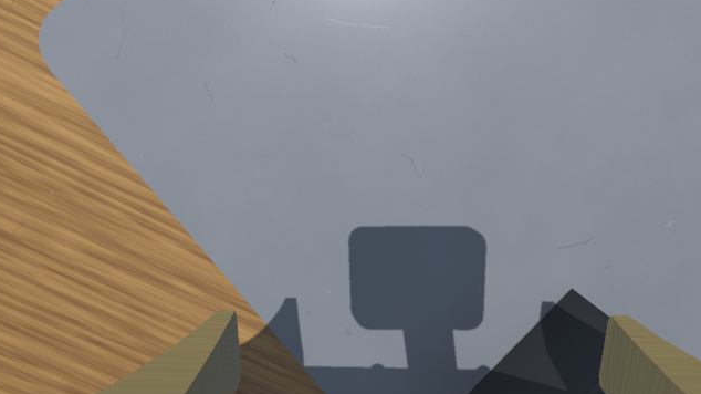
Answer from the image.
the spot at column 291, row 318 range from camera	20.1 cm
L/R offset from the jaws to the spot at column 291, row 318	Left 4.1 cm
